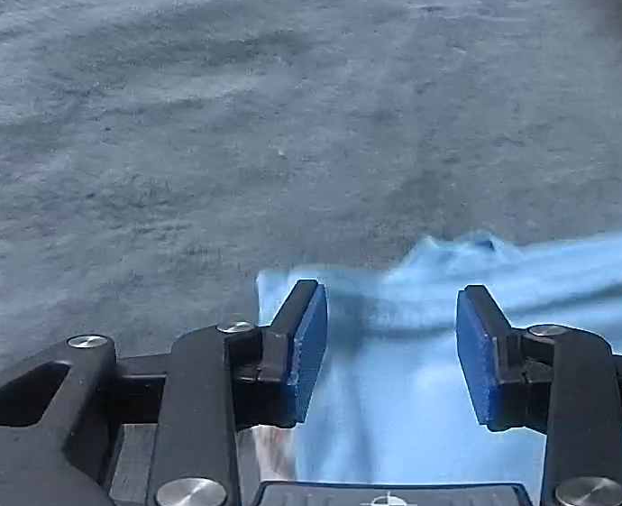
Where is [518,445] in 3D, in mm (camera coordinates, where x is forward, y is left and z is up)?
(217, -69, -68)

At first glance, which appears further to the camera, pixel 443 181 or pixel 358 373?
pixel 443 181

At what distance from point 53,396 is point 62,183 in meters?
0.315

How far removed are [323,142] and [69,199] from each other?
15.9 cm

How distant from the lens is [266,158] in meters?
0.404

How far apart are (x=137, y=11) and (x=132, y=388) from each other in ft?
1.330

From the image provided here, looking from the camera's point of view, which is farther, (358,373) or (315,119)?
(315,119)

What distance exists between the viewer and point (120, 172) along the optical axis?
0.388 meters

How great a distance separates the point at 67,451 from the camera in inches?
2.96

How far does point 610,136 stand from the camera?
0.451 metres

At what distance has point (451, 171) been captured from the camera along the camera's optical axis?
41.6cm

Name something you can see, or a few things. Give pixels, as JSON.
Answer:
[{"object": "light blue garment", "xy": [577, 316]}]

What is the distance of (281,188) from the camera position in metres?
0.396

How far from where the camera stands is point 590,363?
9.3 centimetres

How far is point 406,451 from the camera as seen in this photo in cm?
21.2

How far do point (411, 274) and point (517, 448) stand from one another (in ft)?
0.254

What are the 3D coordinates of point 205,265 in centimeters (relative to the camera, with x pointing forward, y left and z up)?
(37.0, 5.8, -0.8)

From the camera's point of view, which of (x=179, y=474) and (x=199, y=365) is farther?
(x=199, y=365)
